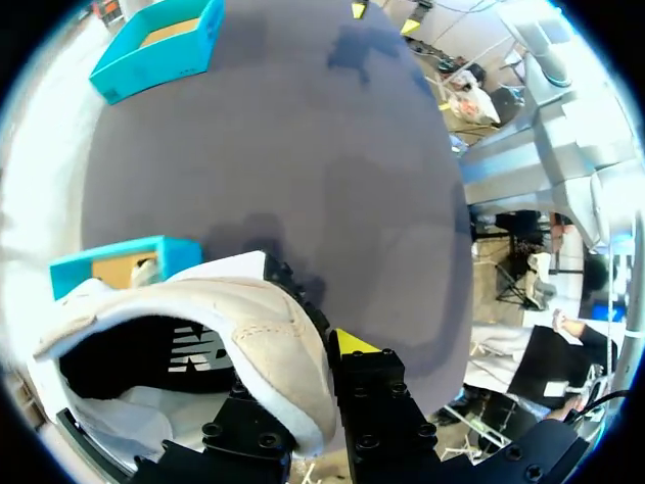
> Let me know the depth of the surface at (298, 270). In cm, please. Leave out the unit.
37.6
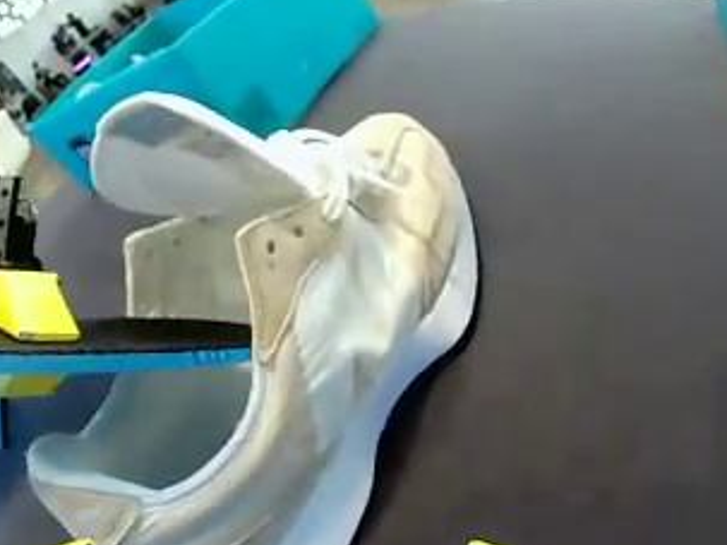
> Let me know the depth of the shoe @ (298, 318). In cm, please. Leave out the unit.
16.7
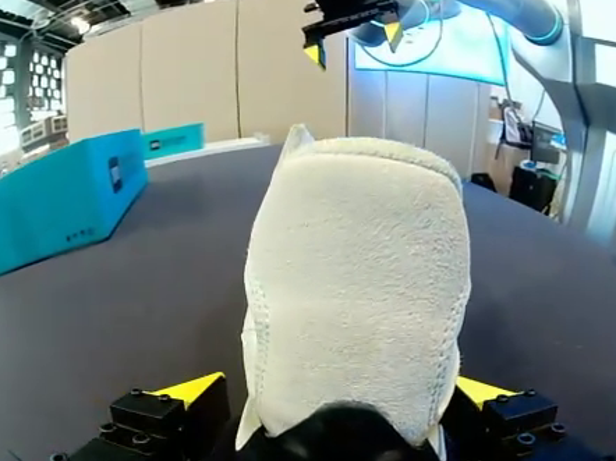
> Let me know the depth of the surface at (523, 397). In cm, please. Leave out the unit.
5.8
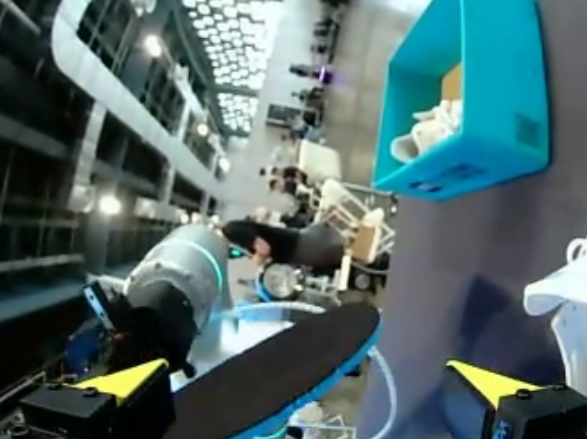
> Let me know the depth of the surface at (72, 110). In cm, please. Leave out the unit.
502.5
